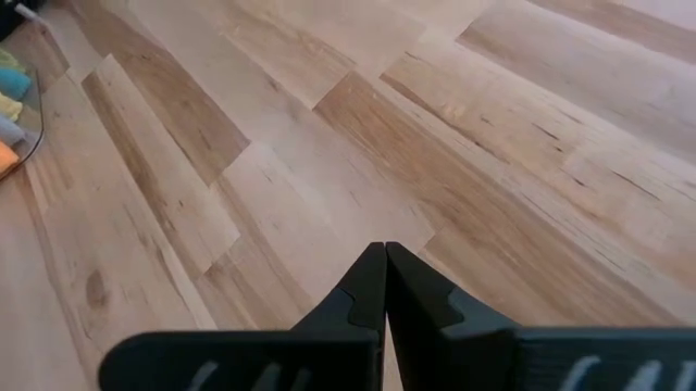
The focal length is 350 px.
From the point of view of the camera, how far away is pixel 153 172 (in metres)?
0.270

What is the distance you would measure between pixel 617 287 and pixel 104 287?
0.999 ft

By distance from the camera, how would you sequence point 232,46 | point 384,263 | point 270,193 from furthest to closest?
point 232,46, point 270,193, point 384,263

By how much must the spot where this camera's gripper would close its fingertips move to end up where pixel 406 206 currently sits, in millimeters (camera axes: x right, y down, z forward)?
(17, -13, 83)

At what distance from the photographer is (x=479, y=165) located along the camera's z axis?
18.6 centimetres

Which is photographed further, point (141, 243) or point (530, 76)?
point (141, 243)

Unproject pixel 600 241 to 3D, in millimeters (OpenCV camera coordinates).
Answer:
(109, 20, 156)

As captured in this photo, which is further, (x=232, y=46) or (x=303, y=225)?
(x=232, y=46)

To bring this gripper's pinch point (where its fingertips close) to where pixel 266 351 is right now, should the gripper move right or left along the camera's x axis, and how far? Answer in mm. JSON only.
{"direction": "left", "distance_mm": 19}

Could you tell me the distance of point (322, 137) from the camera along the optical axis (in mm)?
227

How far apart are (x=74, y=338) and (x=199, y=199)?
0.128m

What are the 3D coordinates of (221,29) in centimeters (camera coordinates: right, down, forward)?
(-11.5, -14.5, 30.3)

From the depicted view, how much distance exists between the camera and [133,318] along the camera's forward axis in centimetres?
22.8

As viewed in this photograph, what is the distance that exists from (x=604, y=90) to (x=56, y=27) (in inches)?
21.94

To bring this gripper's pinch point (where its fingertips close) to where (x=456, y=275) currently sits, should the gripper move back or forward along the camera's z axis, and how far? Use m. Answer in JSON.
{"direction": "forward", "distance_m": 0.062}

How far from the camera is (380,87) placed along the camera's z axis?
226mm

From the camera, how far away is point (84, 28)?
15.36 inches

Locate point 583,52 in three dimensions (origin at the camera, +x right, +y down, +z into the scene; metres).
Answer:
(0.123, -0.078, 0.188)

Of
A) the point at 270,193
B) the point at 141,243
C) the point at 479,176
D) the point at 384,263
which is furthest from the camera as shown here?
the point at 141,243

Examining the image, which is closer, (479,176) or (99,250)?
(479,176)

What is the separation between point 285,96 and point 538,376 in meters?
0.243

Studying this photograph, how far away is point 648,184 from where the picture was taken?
157mm

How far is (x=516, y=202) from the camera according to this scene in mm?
174

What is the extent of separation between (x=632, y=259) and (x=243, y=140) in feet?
0.759

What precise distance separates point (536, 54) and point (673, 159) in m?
0.085

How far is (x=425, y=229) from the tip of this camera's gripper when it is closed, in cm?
8.0

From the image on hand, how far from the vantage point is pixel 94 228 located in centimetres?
27.1
